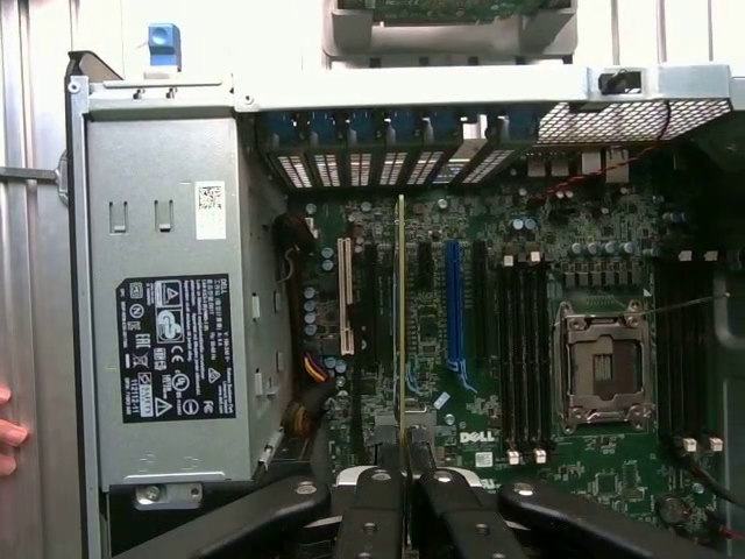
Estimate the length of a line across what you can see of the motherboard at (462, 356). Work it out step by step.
Physical size: about 30.1 cm
Opposite edges: (314, 361), (703, 350)
Size in pixels = sqrt((703 - 314)^2 + (361 - 350)^2) = 389 px
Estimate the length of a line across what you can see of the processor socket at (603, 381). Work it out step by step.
Physical size: about 8.3 cm
Opposite edges: (600, 315), (605, 422)
Size in pixels = sqrt((605 - 600)^2 + (422 - 315)^2) = 107 px
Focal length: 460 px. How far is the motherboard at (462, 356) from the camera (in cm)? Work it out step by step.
Distance from the camera = focal length * physical size / size in pixels = 460 * 30.1 / 389 = 35.6 cm
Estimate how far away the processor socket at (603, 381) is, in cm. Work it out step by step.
Distance from the camera = focal length * physical size / size in pixels = 460 * 8.3 / 107 = 35.7 cm
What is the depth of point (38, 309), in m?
0.36
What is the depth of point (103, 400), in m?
0.20
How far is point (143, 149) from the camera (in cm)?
20.1
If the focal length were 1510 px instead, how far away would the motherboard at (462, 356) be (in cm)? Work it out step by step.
Distance from the camera = focal length * physical size / size in pixels = 1510 * 30.1 / 389 = 116.8 cm
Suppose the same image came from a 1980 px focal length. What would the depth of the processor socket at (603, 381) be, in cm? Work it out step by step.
Distance from the camera = focal length * physical size / size in pixels = 1980 * 8.3 / 107 = 153.6 cm
